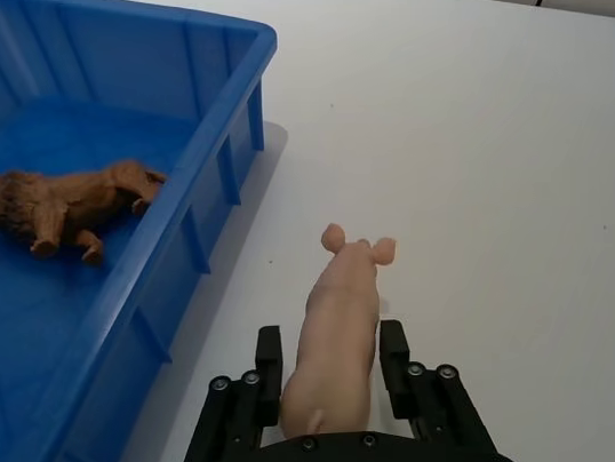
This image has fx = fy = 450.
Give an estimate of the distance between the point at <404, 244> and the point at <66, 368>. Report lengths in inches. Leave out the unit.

6.8

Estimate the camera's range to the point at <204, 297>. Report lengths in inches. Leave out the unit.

8.6

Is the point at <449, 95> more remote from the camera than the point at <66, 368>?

Yes.

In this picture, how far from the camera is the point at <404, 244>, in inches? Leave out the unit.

9.7

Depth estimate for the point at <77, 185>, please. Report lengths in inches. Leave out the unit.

8.6

